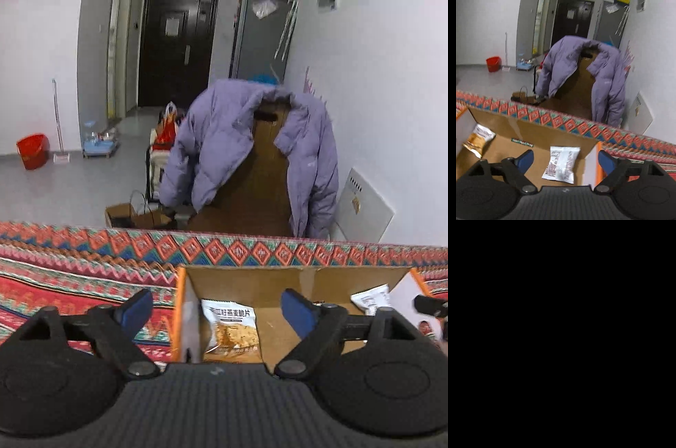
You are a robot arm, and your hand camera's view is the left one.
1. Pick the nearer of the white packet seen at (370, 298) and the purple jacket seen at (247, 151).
The white packet
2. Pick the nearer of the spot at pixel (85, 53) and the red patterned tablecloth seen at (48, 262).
The red patterned tablecloth seen at (48, 262)
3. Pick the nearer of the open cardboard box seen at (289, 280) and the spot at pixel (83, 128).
The open cardboard box seen at (289, 280)
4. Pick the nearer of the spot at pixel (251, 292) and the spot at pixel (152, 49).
The spot at pixel (251, 292)
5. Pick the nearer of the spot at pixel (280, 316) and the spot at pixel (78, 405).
The spot at pixel (78, 405)
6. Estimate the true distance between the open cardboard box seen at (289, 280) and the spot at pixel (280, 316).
5.1 cm
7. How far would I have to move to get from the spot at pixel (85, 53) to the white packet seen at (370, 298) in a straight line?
270.2 cm
